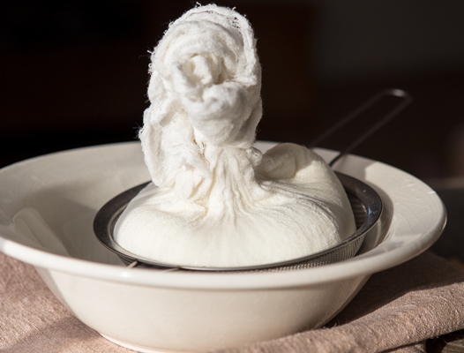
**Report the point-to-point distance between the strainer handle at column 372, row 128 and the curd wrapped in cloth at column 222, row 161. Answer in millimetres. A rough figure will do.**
198

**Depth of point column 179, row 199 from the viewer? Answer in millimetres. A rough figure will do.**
639

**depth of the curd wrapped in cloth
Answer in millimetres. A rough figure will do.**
632

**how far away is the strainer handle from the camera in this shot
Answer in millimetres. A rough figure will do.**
789

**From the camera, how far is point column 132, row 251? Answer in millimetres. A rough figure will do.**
630

